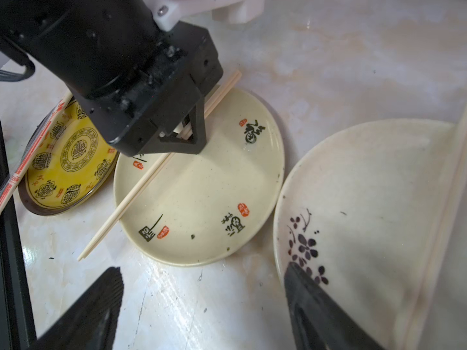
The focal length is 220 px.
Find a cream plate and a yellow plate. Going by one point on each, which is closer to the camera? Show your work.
Cream plate: pixel (204, 206), depth ≈ 18.1 cm
Yellow plate: pixel (72, 164), depth ≈ 25.6 cm
Depths: 18.1 < 25.6
Closer to the camera: cream plate
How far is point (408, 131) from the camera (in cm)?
14.3
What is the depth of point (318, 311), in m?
0.069
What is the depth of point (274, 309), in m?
0.140
